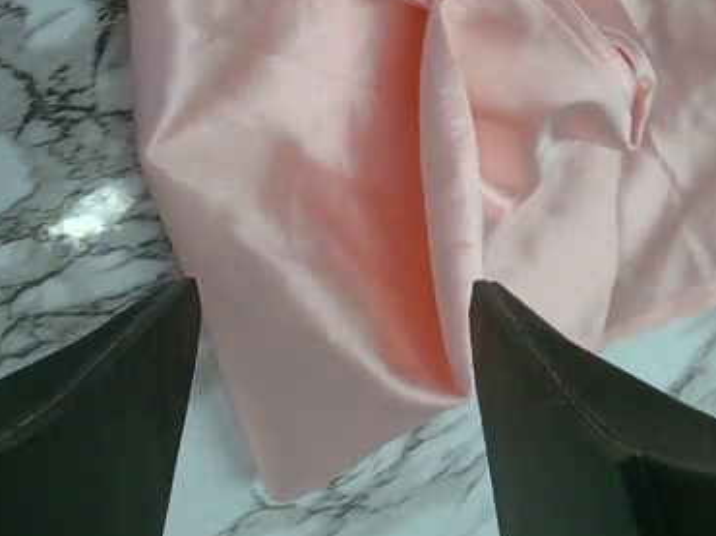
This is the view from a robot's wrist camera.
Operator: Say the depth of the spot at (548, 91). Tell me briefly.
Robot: Around 22.1 centimeters.
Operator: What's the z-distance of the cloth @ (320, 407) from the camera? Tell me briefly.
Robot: Estimated at 24.0 centimeters.
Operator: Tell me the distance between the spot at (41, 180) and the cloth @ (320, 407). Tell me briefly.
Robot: Around 10.6 centimeters.
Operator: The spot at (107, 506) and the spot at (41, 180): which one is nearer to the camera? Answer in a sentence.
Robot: The spot at (107, 506) is closer.
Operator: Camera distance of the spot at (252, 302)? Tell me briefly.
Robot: 22.0 centimeters or so.
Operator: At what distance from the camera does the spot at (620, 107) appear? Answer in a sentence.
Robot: That's 22.2 centimeters.
